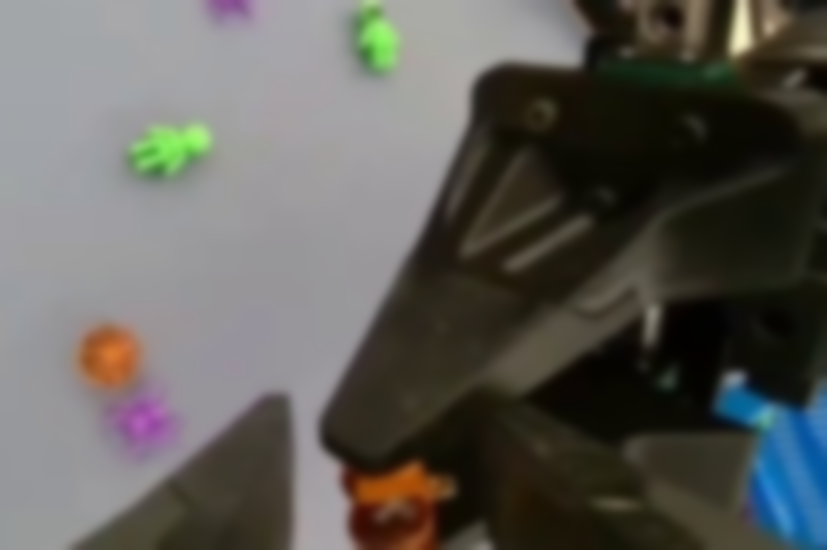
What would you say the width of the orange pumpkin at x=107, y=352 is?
2.3 centimeters
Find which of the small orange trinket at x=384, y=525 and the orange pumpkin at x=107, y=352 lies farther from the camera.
The orange pumpkin
